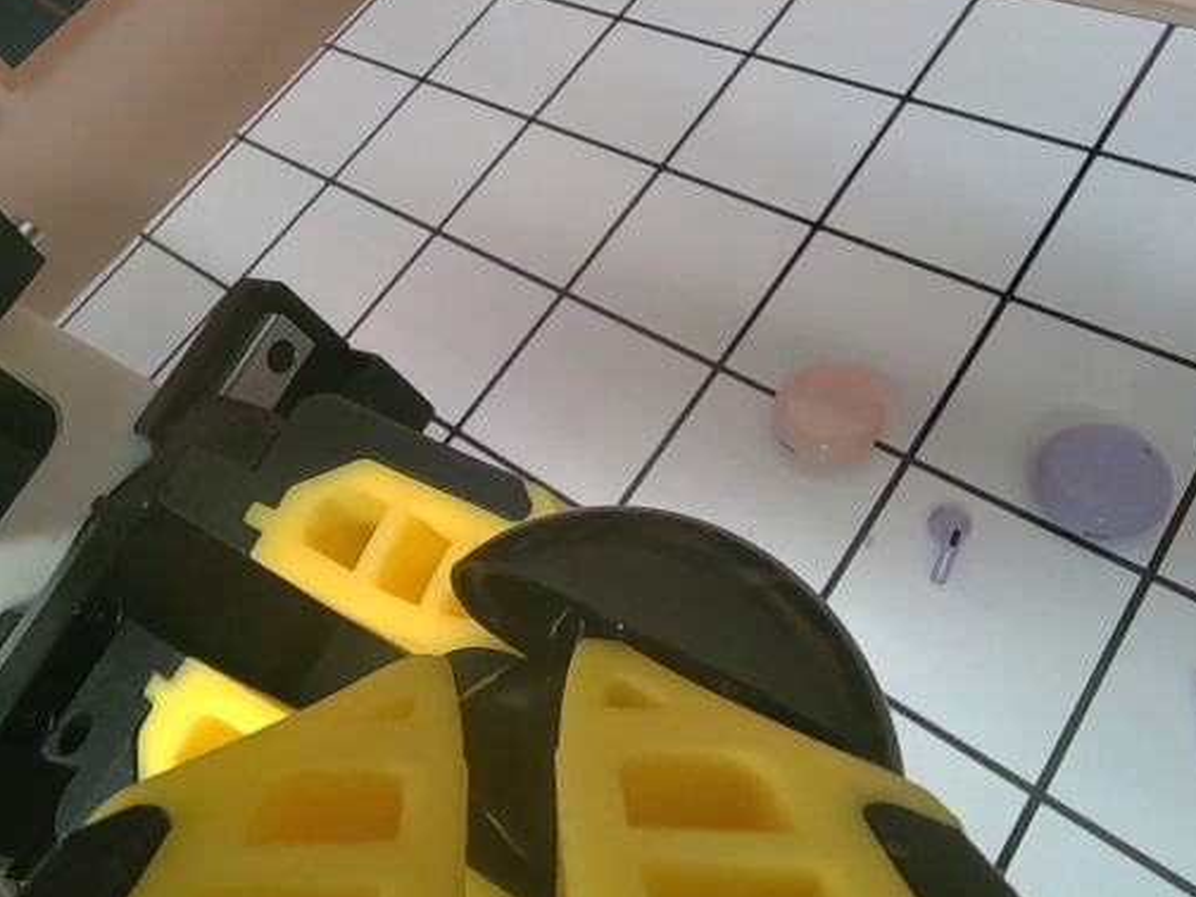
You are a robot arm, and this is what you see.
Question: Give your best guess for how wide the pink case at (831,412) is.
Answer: 0.049 m

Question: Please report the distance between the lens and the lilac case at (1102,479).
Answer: 0.383 m

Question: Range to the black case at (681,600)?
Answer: 0.089 m

